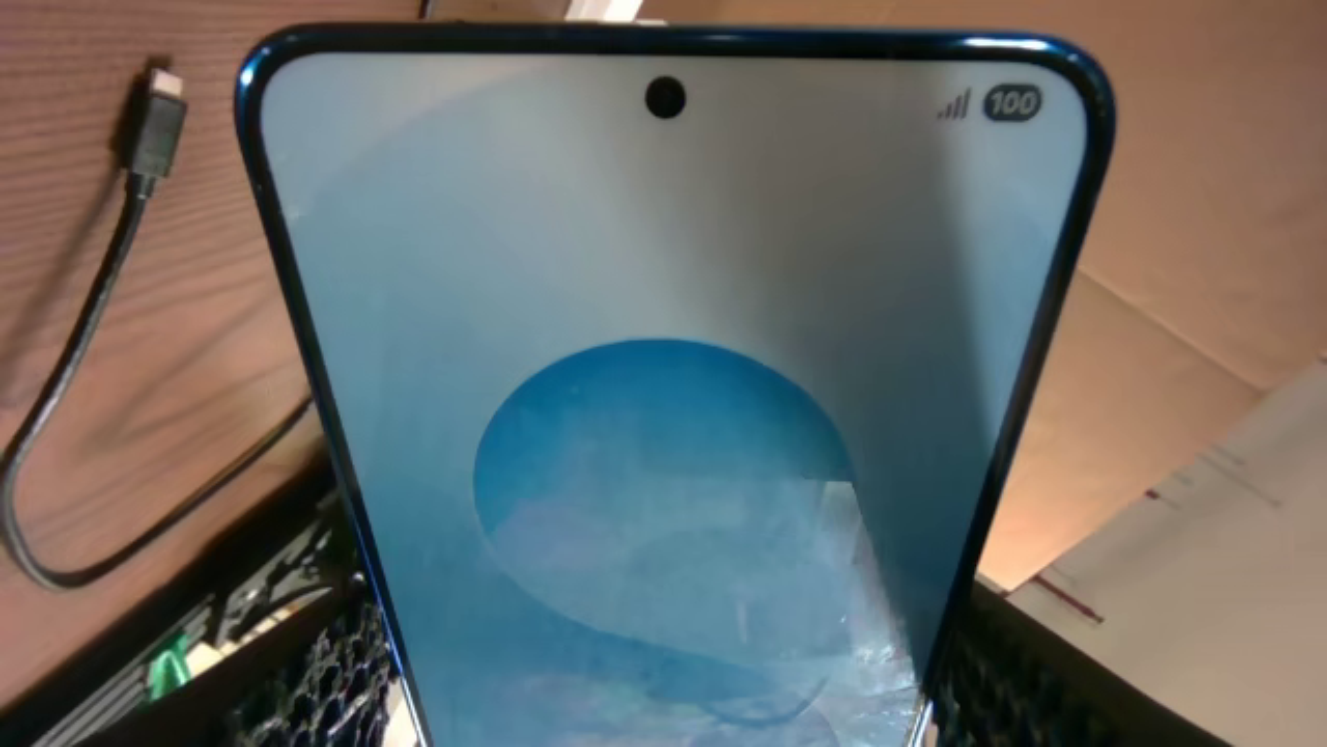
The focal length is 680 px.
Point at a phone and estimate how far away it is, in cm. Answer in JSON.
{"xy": [674, 256], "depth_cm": 5.8}
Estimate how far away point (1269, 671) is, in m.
2.42
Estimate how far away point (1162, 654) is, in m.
2.85
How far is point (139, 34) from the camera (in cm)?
17.3
